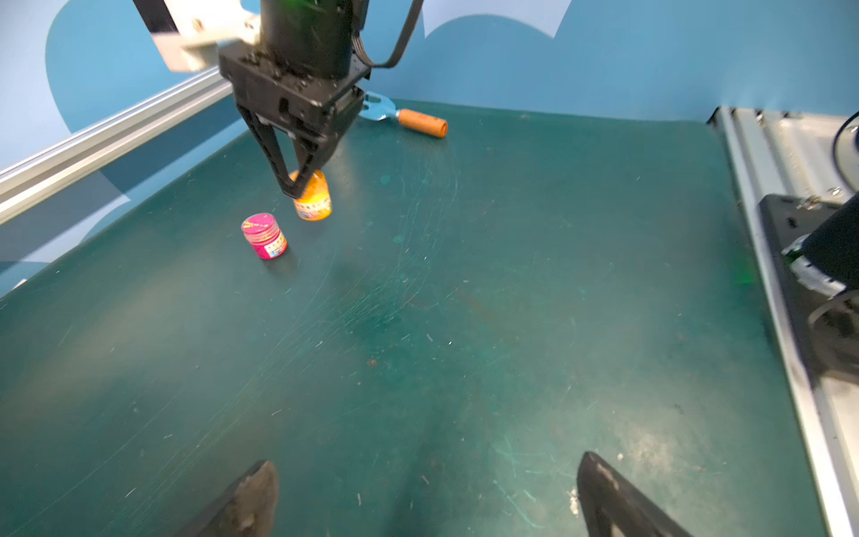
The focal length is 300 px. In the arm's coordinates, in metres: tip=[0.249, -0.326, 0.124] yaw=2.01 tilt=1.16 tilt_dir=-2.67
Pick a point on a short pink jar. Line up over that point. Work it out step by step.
Short pink jar: at (263, 234)
Spot straight below the gripper: (438, 509)
Error right in the picture ≈ -0.167 m
Error up in the picture ≈ 0.212 m
Picture right, in the arm's axes = (cos(yaw), sin(yaw)) = (cos(2.01), sin(2.01)) = (-0.425, 0.905)
Picture up, in the arm's axes = (-sin(yaw), cos(yaw)) = (-0.905, -0.425)
Move = error right * picture right + error up * picture up = -0.167 * (-0.425, 0.905) + 0.212 * (-0.905, -0.425) = (-0.121, -0.241) m
Target = tip + move = (0.249, -0.326) + (-0.121, -0.241) = (0.128, -0.567) m
Length of the move = sqrt((-0.121)^2 + (-0.241)^2) = 0.270 m
Lined up before moving (within 0.02 m)? 0.270 >= 0.02, so no
